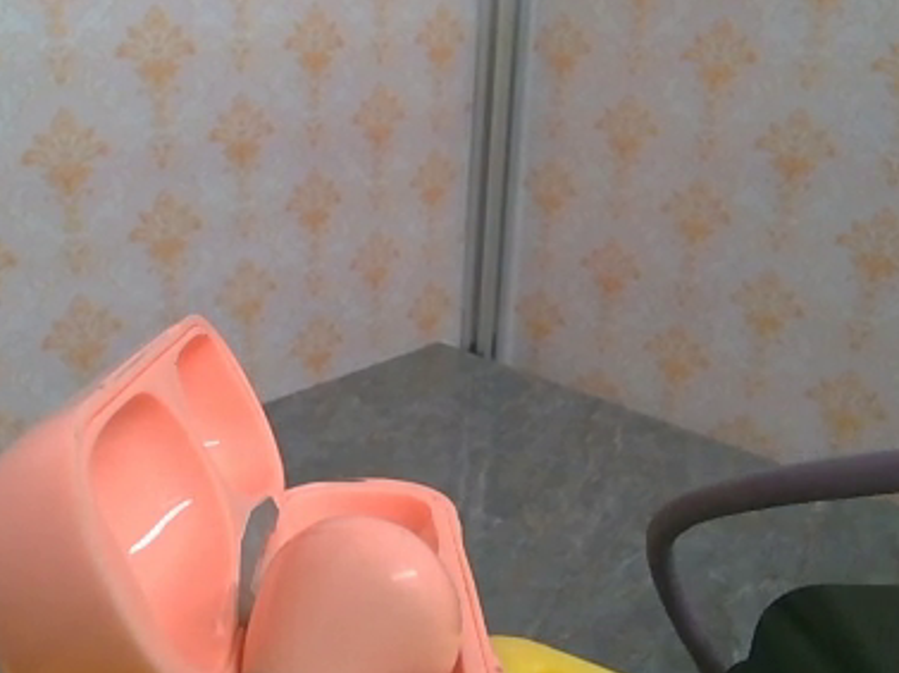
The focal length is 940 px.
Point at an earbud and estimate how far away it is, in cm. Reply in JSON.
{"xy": [351, 638], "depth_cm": 6.3}
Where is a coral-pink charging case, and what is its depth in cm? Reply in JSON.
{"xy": [103, 528], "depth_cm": 5.3}
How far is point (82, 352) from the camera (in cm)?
65.2
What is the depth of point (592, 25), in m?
0.789
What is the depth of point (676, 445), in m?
0.715
